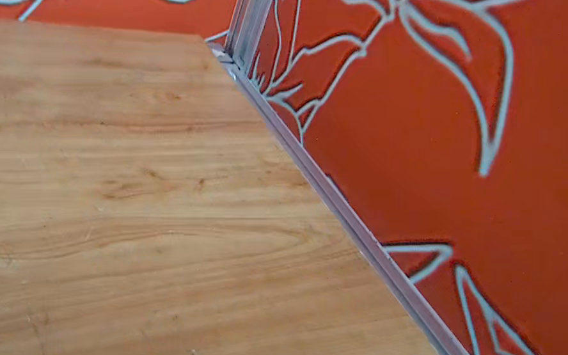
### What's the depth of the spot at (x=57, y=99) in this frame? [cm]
about 34.7 centimeters

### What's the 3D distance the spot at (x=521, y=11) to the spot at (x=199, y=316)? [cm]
about 29.2 centimeters

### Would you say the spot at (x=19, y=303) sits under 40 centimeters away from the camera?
yes

